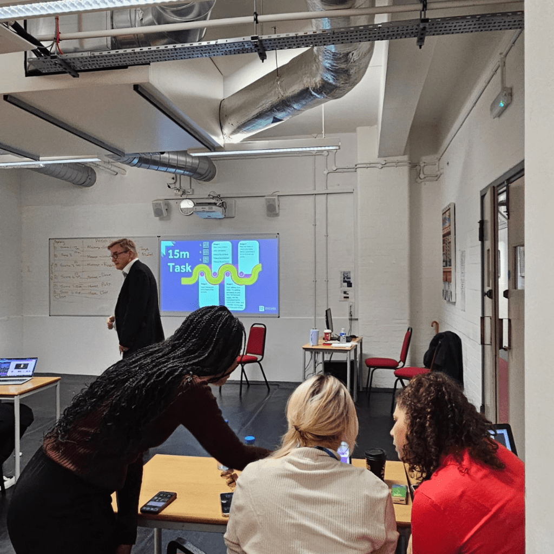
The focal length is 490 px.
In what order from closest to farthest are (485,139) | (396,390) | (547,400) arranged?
(547,400) → (485,139) → (396,390)

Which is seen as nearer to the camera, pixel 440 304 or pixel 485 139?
pixel 485 139

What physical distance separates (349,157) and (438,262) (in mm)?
1940

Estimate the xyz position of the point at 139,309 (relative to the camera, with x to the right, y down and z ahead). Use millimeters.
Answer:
(-1008, 240, 3588)

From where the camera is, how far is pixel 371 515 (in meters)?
1.20

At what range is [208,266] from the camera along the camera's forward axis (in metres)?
7.30

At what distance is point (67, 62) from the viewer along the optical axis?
122 inches

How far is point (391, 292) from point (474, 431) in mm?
5381

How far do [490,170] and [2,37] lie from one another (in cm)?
344

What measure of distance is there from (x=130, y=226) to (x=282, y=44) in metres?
5.30

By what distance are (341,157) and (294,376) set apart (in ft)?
10.7

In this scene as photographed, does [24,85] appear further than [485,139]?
No

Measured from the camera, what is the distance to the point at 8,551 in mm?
2668

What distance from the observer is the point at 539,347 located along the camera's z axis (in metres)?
0.67

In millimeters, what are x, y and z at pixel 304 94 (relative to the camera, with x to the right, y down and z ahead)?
(230, -1531, 4105)

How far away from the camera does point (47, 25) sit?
3.04m

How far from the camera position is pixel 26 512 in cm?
135

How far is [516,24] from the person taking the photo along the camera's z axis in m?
2.64

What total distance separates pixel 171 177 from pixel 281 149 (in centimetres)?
298

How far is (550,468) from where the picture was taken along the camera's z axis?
2.07ft

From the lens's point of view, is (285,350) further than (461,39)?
Yes

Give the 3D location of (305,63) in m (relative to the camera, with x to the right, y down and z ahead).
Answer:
(0.23, -1.72, 3.92)

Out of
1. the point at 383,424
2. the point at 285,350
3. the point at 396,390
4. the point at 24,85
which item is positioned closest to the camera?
the point at 24,85
